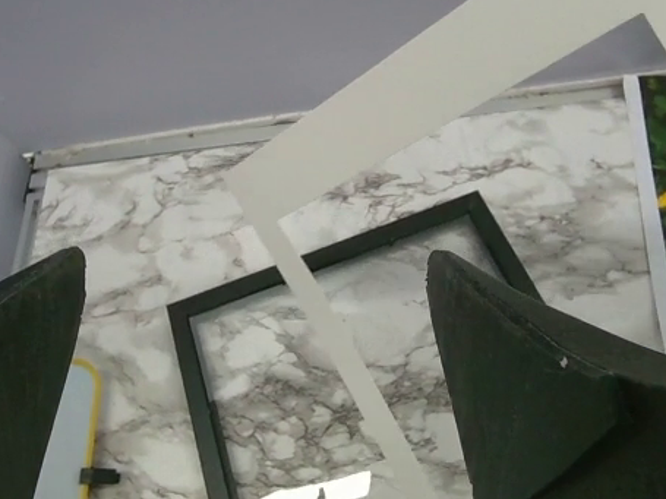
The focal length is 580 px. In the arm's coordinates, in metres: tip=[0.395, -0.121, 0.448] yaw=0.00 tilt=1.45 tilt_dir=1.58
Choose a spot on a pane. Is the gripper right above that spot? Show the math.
Pane: at (292, 417)
Going straight down, the gripper lands at: (342, 471)
Error right in the picture ≈ -0.044 m
Error up in the picture ≈ 0.047 m
Picture right, in the arm's axes = (cos(yaw), sin(yaw)) = (cos(0.00), sin(0.00)) = (1.000, 0.000)
Picture up, in the arm's axes = (-sin(yaw), cos(yaw)) = (0.000, 1.000)
Move = error right * picture right + error up * picture up = -0.044 * (1.000, 0.000) + 0.047 * (0.000, 1.000) = (-0.044, 0.047) m
New position = tip + move = (0.395, -0.121) + (-0.044, 0.047) = (0.351, -0.074) m
Distance to move = sqrt((-0.044)^2 + 0.047^2) = 0.064 m
Lined up (within 0.02 m)? 0.064 >= 0.02, so no
